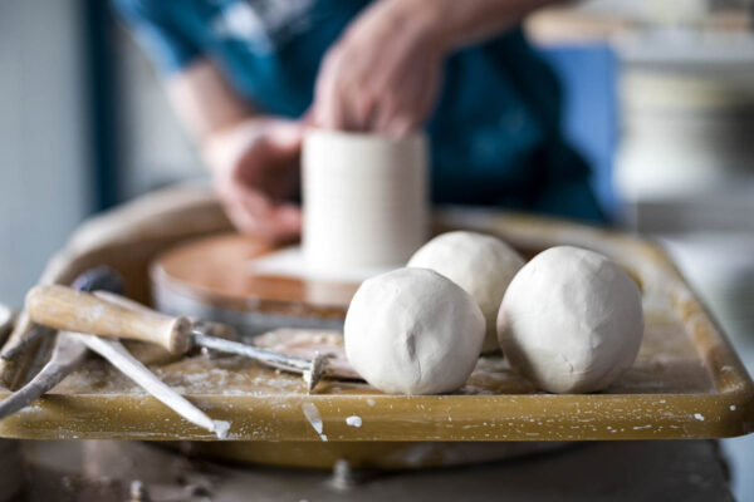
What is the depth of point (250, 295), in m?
1.397
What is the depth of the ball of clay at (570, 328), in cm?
113.3
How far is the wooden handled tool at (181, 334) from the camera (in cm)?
119.3
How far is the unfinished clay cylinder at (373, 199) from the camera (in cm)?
144.5
